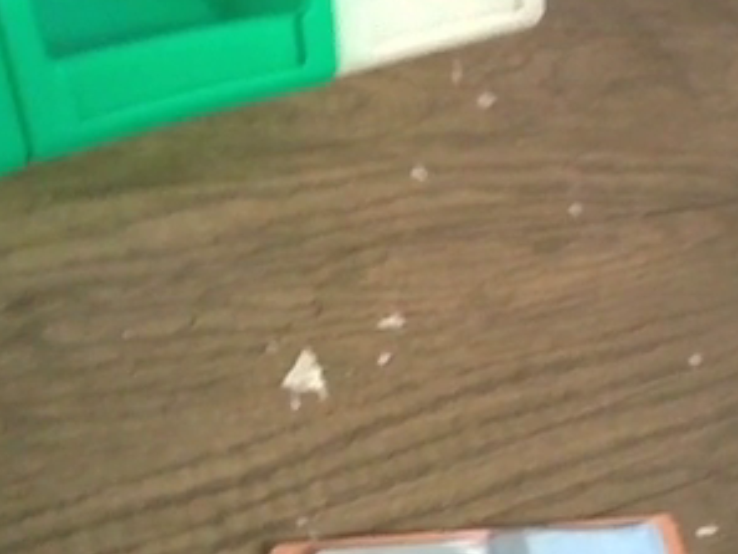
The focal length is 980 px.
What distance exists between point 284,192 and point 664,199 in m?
0.190

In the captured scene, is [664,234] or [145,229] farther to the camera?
[664,234]

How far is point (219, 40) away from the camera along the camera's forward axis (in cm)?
34.7

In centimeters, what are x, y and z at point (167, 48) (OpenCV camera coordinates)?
(-6.5, -7.5, 33.5)

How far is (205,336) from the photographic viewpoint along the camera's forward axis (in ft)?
1.110

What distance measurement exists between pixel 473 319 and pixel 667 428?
0.093 m

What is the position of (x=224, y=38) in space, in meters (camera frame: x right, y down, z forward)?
(-0.049, -0.082, 0.348)

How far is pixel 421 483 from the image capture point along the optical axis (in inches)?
13.25

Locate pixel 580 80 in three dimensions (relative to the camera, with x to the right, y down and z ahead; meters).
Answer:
(0.106, -0.099, 0.481)

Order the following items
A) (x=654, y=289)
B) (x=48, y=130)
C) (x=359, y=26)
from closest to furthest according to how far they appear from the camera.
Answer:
(x=48, y=130) → (x=359, y=26) → (x=654, y=289)

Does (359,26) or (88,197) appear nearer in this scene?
(88,197)

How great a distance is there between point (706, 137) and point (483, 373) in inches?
8.47

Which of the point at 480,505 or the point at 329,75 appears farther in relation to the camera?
the point at 329,75

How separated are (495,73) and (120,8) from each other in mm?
169

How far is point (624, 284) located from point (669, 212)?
0.059 m

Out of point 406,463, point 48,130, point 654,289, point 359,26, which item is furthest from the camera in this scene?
point 654,289

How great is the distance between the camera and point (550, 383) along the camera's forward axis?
378 mm

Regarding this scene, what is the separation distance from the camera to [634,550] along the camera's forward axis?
13.39 inches

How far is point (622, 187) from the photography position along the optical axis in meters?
0.451

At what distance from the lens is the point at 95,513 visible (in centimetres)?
29.7

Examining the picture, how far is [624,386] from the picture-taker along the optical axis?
38.9 cm

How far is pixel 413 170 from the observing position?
41.0 centimetres

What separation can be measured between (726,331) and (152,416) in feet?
0.835
